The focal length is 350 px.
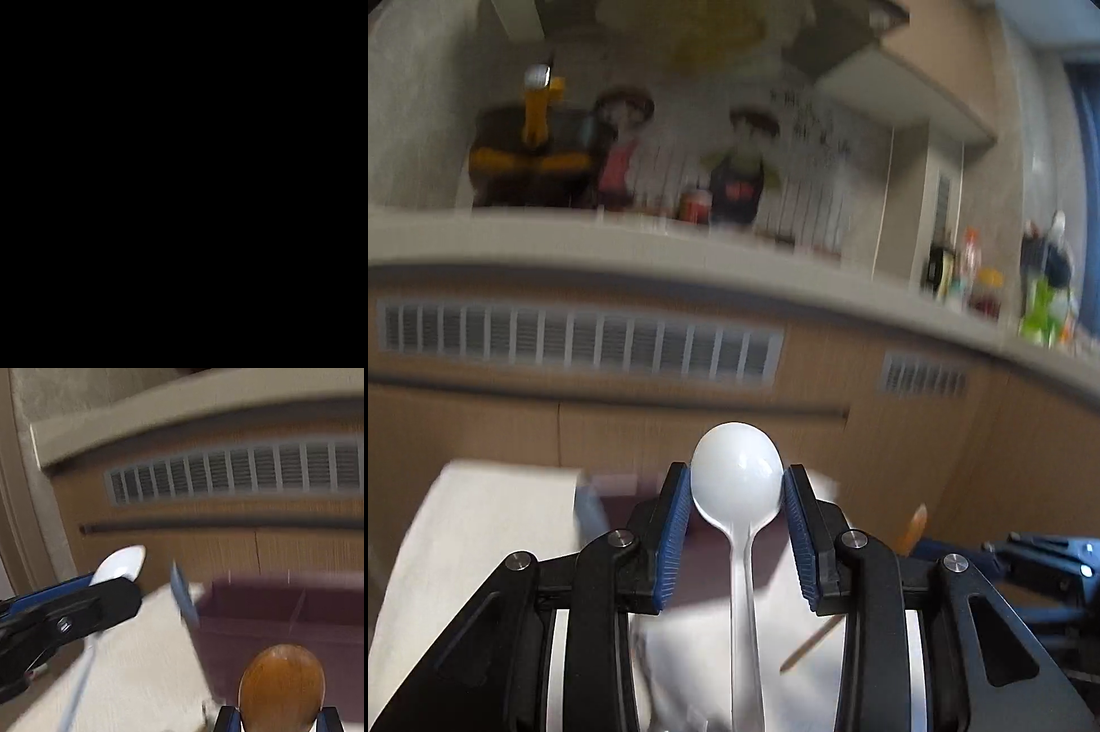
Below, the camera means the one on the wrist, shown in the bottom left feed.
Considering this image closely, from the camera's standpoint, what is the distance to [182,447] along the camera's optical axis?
1.752 feet

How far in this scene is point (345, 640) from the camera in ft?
0.724

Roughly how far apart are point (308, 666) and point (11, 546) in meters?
0.786

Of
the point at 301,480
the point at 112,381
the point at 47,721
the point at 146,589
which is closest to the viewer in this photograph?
the point at 47,721

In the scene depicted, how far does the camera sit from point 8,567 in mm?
813

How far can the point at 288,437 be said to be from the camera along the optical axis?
1.398ft

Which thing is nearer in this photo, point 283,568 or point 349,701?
point 349,701

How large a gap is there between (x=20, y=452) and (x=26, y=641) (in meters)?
0.700

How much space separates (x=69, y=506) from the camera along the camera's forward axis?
78.1 cm

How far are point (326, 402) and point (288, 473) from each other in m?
0.109

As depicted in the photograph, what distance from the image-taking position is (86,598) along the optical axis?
0.154 metres

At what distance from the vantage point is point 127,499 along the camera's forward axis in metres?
0.651

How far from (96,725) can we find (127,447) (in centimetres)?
44.9

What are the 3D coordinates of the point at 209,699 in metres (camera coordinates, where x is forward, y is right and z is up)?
(0.334, 0.024, -0.150)

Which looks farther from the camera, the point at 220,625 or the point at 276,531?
the point at 276,531

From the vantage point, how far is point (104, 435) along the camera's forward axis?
0.595 metres

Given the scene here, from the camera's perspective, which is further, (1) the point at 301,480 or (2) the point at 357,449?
(1) the point at 301,480

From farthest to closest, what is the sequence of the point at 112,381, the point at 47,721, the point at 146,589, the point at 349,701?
the point at 112,381
the point at 146,589
the point at 47,721
the point at 349,701

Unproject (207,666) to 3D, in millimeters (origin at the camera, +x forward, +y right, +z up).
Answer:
(301, 21, -103)

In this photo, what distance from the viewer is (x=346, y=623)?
11.35 inches

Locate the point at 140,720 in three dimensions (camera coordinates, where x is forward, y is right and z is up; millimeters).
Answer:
(331, -50, -170)

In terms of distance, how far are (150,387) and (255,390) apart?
0.699 metres

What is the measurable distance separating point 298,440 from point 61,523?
0.592 metres
